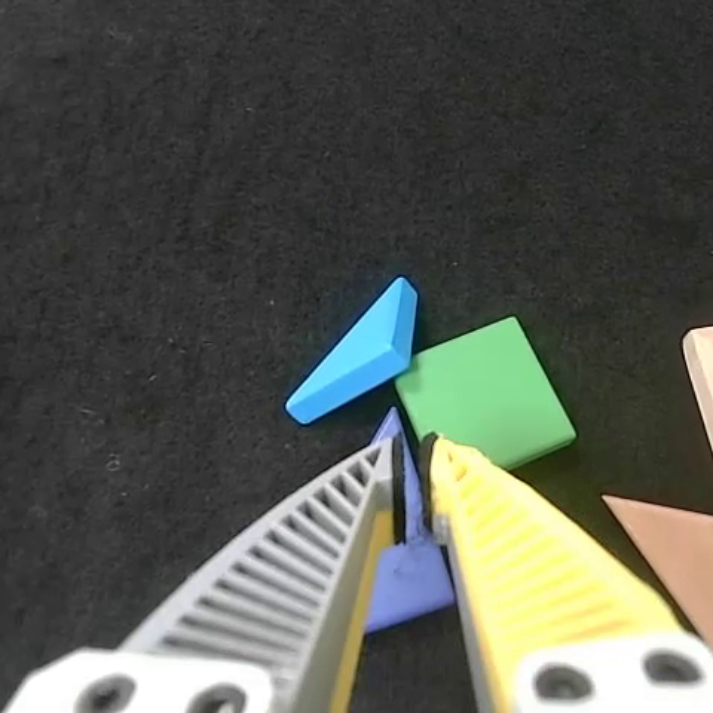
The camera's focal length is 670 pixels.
> what move in the camera's directions, left/right, up/down and forward/back, gets the violet triangle at (409,580) to where the green square at (483,389) is?
right 0.02 meters, up 0.04 meters, forward 0.02 meters
> Taking the blue triangle at (357,357) as reference, does the tan triangle at (691,557) lie to the right or left of it in the picture?
right
> Quick one: in the image, is the blue triangle at (357,357) down or up from the violet triangle at (409,580)?
up
> To be placed on the green square, does the tan triangle at (691,557) have to go down or up in the frame?
up
